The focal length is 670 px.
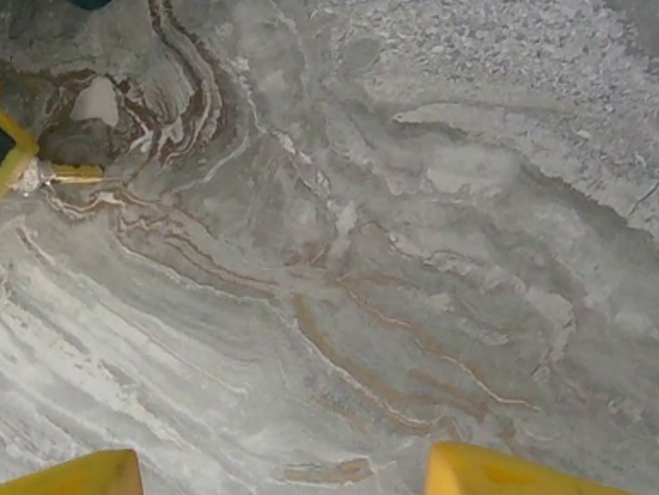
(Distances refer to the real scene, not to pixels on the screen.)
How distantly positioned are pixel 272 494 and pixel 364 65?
0.421 feet

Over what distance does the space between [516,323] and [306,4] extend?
0.119 m

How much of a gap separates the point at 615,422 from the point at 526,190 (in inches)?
2.43

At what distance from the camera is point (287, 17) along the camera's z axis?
0.215 metres

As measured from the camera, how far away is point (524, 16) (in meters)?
0.192

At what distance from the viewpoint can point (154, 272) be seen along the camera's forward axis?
8.35 inches

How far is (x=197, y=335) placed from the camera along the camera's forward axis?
0.668ft

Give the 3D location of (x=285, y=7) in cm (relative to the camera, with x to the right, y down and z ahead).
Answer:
(-1.4, -7.9, 21.6)

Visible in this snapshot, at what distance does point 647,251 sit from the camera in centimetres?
17.1

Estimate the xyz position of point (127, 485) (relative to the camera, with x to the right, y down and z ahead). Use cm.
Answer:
(-2.7, 3.1, 8.7)

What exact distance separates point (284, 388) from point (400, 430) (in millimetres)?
35

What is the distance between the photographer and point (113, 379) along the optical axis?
0.209 metres

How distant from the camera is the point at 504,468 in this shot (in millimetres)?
86

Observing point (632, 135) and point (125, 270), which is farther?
point (125, 270)

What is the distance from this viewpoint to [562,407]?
0.559 feet

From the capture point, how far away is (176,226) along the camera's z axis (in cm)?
21.3

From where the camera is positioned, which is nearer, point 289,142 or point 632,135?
point 632,135

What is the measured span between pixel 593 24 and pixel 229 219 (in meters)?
0.118

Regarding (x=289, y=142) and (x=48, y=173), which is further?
(x=48, y=173)

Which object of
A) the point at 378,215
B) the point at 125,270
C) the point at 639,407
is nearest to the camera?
the point at 639,407

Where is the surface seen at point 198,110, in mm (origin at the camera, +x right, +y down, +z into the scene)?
(-44, -46, 219)

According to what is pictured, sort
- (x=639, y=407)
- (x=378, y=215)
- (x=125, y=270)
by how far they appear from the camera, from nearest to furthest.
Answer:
(x=639, y=407), (x=378, y=215), (x=125, y=270)

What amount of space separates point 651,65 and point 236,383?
0.143 meters
